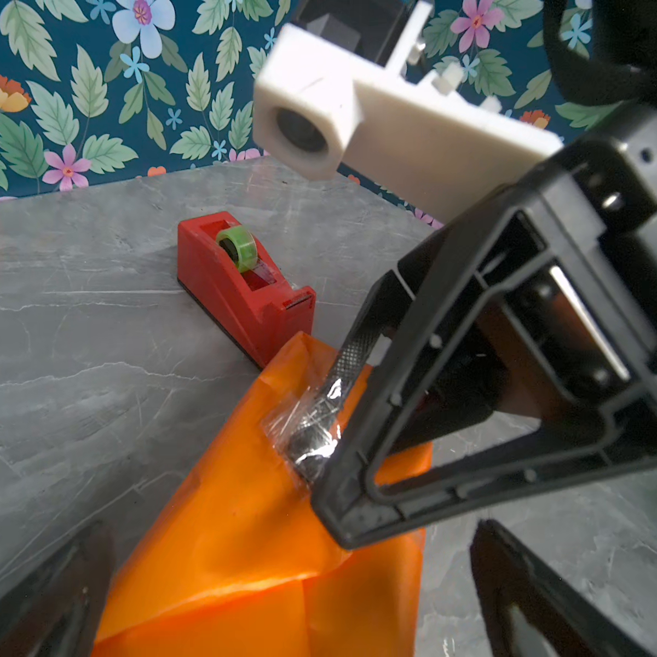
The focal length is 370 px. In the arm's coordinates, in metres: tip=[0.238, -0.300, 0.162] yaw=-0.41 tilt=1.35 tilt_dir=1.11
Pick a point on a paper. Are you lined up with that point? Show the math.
Paper: at (247, 540)
Spot straight below the gripper: (300, 536)
Offset right in the picture ~ -0.013 m
Offset up in the picture ~ 0.007 m
Picture right, in the arm's axes = (cos(yaw), sin(yaw)) = (cos(-0.41), sin(-0.41)) = (0.917, -0.399)
Picture up, in the arm's axes = (-sin(yaw), cos(yaw)) = (0.399, 0.917)
Move = offset right * picture right + offset up * picture up = -0.013 * (0.917, -0.399) + 0.007 * (0.399, 0.917) = (-0.009, 0.012) m
Target = tip + move = (0.238, -0.300) + (-0.009, 0.012) = (0.229, -0.288) m
Distance to move = sqrt((-0.009)**2 + 0.012**2) = 0.015 m
Lined up (within 0.02 m)? 0.015 < 0.02, so yes
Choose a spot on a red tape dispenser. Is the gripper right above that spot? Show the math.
Red tape dispenser: at (240, 284)
Spot straight below the gripper: (300, 536)
Offset right in the picture ~ -0.036 m
Offset up in the picture ~ 0.232 m
Picture right, in the arm's axes = (cos(yaw), sin(yaw)) = (cos(-0.41), sin(-0.41)) = (0.917, -0.399)
Picture up, in the arm's axes = (-sin(yaw), cos(yaw)) = (0.399, 0.917)
Move = offset right * picture right + offset up * picture up = -0.036 * (0.917, -0.399) + 0.232 * (0.399, 0.917) = (0.060, 0.227) m
Target = tip + move = (0.238, -0.300) + (0.060, 0.227) = (0.298, -0.073) m
Distance to move = sqrt(0.060**2 + 0.227**2) = 0.235 m
Lined up (within 0.02 m)? 0.235 >= 0.02, so no
